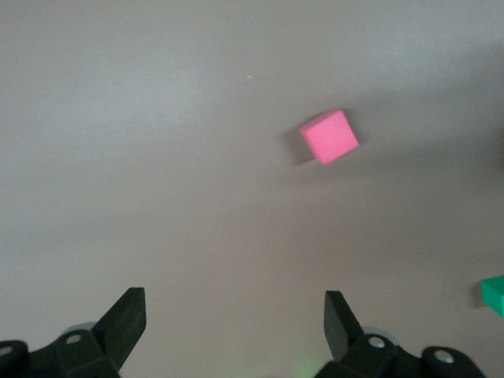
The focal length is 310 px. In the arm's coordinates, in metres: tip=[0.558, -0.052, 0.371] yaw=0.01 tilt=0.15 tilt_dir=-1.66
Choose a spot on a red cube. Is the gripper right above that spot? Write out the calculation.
Red cube: pixel (330, 136)
Where the gripper would land: (251, 176)
Offset right in the picture ≈ 0.119 m
Offset up in the picture ≈ 0.070 m
Picture right, in the arm's axes = (cos(yaw), sin(yaw)) = (cos(0.01), sin(0.01)) = (1.000, 0.010)
Picture up, in the arm's axes = (-sin(yaw), cos(yaw)) = (-0.010, 1.000)
Move = offset right · picture right + offset up · picture up = 0.119 · (1.000, 0.010) + 0.070 · (-0.010, 1.000) = (0.118, 0.071) m
New position = tip + move = (0.558, -0.052) + (0.118, 0.071) = (0.676, 0.019) m
Length of the move = √(0.118² + 0.071²) = 0.138 m
Lined up (within 0.02 m)? 0.138 ≥ 0.02, so no
